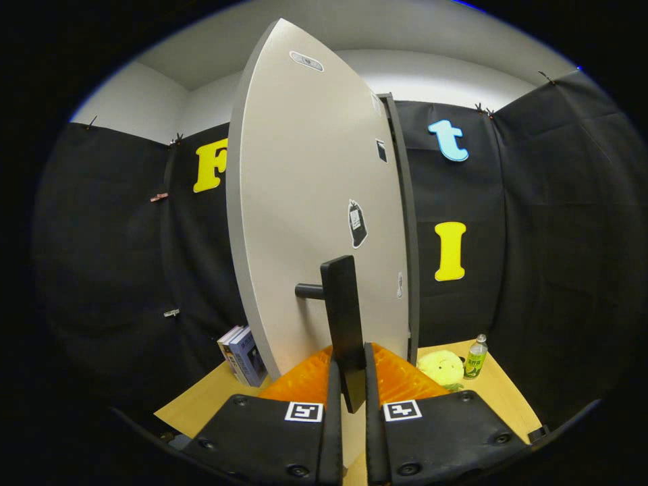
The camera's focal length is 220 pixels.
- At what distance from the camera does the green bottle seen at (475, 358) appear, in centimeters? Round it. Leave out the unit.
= 46
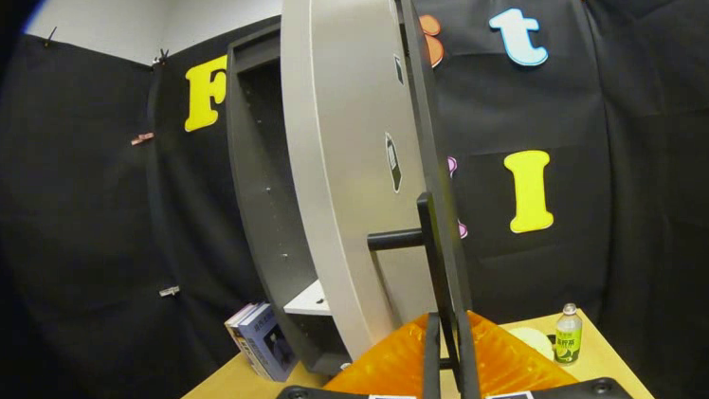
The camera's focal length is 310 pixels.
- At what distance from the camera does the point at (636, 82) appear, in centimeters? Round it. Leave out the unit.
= 59
